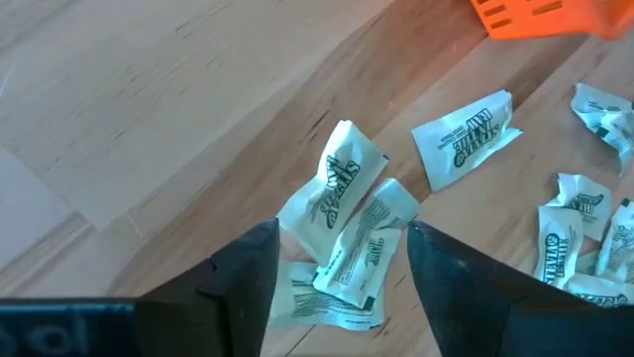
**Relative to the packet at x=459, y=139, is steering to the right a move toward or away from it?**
toward

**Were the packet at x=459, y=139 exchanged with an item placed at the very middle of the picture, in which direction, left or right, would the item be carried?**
right

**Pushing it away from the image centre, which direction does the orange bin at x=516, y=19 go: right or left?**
right

